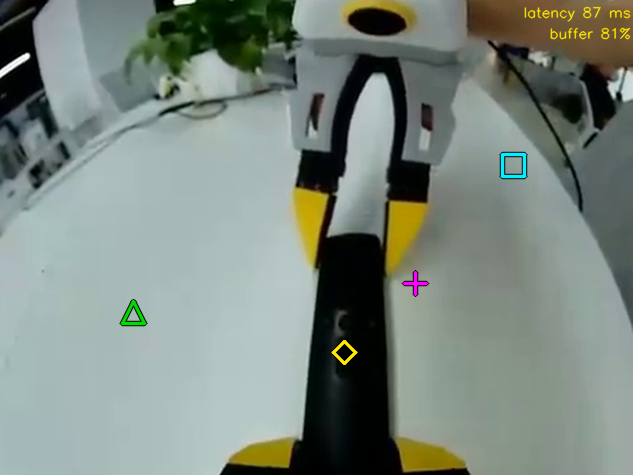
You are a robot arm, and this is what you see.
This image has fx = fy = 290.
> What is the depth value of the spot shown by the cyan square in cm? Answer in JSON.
{"value_cm": 28.5}
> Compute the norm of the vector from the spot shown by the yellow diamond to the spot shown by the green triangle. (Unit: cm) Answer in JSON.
{"value_cm": 16.3}
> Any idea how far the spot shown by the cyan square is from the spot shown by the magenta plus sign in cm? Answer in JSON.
{"value_cm": 23.5}
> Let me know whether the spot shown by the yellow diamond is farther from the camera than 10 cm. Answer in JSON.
{"value": true}
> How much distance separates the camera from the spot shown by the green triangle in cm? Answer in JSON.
{"value_cm": 18.6}
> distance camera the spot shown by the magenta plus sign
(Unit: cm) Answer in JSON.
{"value_cm": 17.5}
